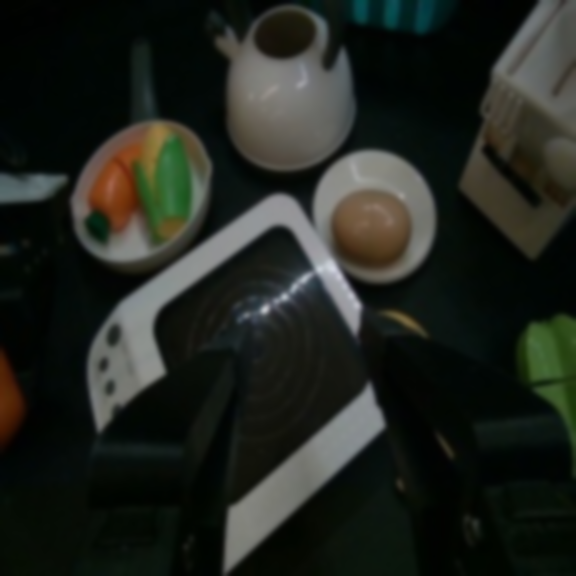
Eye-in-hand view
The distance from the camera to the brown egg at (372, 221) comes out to 233 millimeters.
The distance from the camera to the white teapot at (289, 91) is 259 millimeters.
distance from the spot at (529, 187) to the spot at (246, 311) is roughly 177 millimeters
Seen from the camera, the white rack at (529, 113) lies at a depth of 187 millimeters.
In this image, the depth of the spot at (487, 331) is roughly 235 millimeters.
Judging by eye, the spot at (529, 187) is 201 millimeters from the camera.
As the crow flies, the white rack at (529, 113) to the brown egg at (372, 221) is 95 millimeters.
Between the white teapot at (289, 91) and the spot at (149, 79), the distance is 135 millimeters.
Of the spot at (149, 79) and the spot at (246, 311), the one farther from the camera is the spot at (149, 79).
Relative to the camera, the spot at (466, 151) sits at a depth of 286 millimeters.
